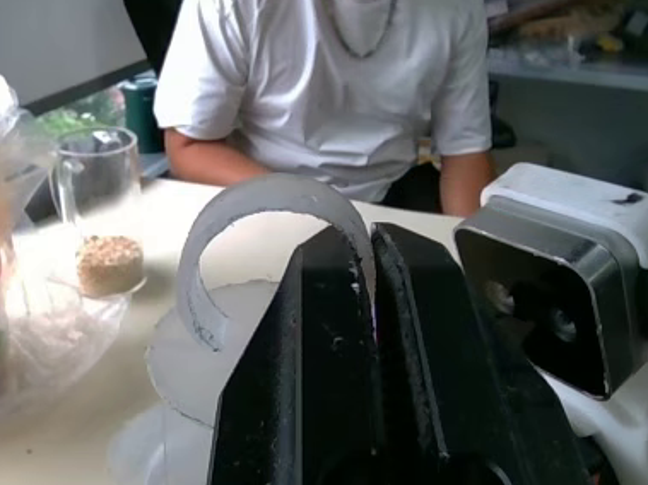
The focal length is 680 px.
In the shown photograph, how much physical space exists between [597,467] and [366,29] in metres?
0.815

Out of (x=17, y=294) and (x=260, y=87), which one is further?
(x=260, y=87)

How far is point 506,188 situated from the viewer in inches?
6.32

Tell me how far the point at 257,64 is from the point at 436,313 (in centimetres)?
87.8

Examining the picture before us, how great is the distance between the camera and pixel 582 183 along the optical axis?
15.4 centimetres

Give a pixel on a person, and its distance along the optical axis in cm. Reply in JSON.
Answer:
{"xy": [344, 43], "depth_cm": 90.9}

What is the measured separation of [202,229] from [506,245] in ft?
0.235

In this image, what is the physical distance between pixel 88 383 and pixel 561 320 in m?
0.359

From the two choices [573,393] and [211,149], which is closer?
[573,393]

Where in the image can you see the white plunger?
[260,204]

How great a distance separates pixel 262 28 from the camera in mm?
885

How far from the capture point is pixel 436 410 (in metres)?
0.064

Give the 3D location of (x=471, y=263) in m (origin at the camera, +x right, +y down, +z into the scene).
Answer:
(0.035, 0.005, 0.164)

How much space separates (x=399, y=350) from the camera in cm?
7.3

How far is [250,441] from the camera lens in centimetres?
6.3

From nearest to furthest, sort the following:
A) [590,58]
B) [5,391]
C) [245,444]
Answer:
[245,444] < [5,391] < [590,58]

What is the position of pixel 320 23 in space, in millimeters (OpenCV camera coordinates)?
(-5, -294, 885)

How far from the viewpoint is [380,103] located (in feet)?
3.102

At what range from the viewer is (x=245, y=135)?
0.998 meters
